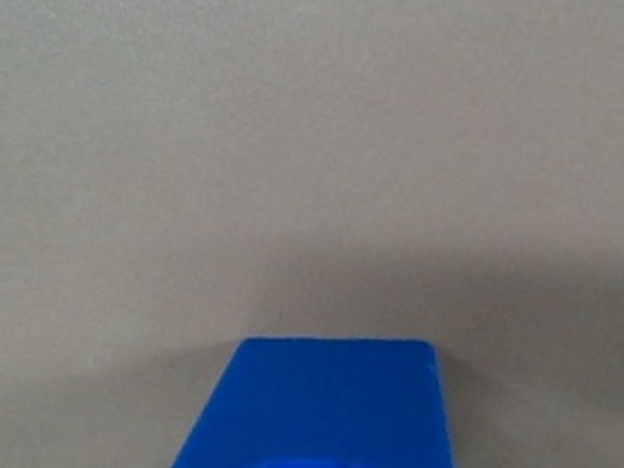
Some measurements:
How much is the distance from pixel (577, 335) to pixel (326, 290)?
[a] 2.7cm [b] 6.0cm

b

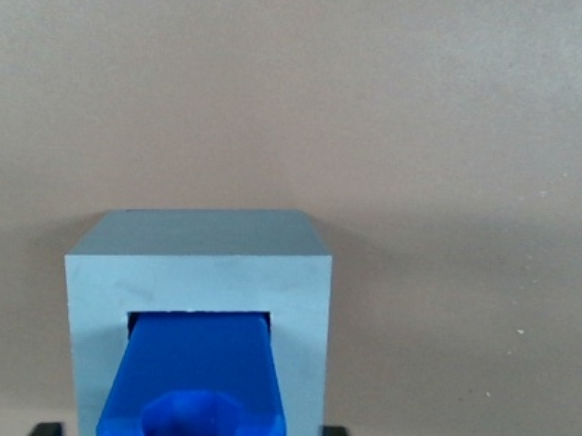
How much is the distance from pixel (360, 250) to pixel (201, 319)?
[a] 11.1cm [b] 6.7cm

a

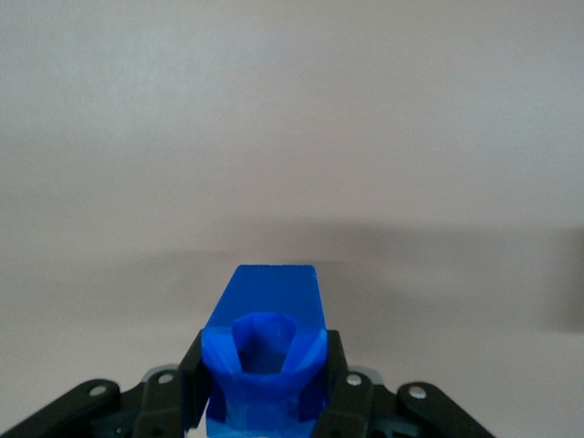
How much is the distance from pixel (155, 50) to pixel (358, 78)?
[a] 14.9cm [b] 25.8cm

a

